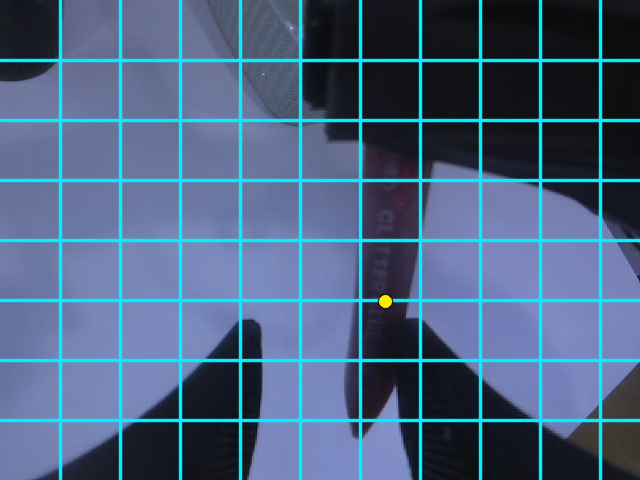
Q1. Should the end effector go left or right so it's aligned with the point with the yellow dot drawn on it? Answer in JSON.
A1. {"answer": "right"}

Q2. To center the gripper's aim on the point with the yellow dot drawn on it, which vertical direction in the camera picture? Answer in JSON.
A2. {"answer": "up"}

